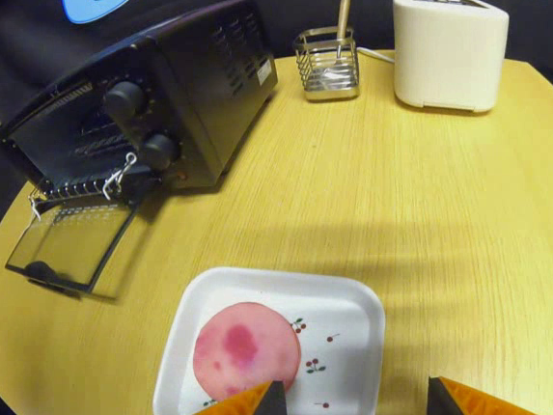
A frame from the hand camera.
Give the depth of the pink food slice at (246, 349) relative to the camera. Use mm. Estimated at 197 mm.
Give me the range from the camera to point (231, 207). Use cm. It's 30.5 cm away.
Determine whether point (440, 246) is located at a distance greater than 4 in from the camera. yes
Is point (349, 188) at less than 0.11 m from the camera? no
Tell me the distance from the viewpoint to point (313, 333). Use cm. Maybe 19.5 cm.
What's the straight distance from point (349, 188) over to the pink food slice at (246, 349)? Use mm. Around 176 mm.
